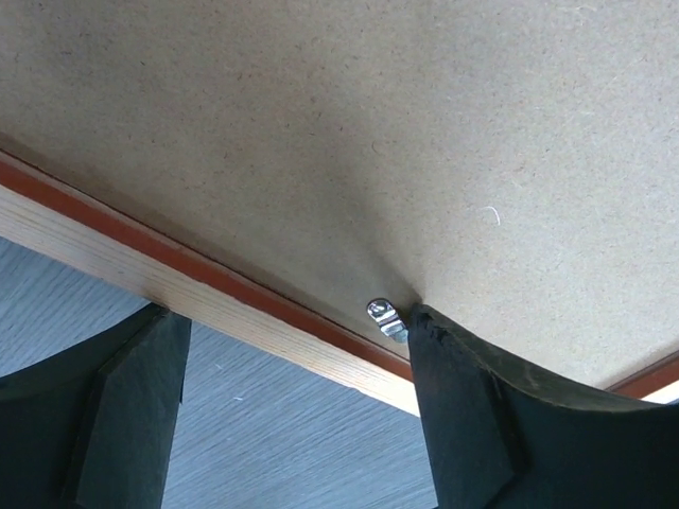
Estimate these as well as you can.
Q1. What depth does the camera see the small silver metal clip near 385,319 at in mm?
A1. 153 millimetres

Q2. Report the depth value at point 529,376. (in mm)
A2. 87 millimetres

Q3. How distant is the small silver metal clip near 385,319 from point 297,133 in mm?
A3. 73 millimetres

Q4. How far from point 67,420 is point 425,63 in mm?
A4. 96 millimetres

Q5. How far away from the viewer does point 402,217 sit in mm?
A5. 127 millimetres

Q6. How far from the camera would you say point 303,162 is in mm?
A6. 112 millimetres

